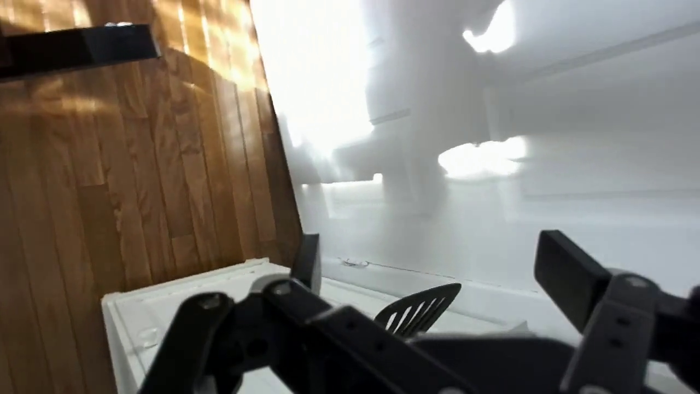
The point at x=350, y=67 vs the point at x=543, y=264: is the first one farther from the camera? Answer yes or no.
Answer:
Yes
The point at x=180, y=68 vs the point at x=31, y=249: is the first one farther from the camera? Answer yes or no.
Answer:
Yes
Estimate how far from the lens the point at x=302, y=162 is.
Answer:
The point at x=302, y=162 is at a depth of 43.8 inches.
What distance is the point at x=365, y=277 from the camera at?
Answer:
The distance between the lens and the point at x=365, y=277 is 38.5 inches.
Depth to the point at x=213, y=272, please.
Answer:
The point at x=213, y=272 sits 39.6 inches from the camera.
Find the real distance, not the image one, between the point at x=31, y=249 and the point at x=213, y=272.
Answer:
Between the point at x=31, y=249 and the point at x=213, y=272, the distance is 14.8 inches.
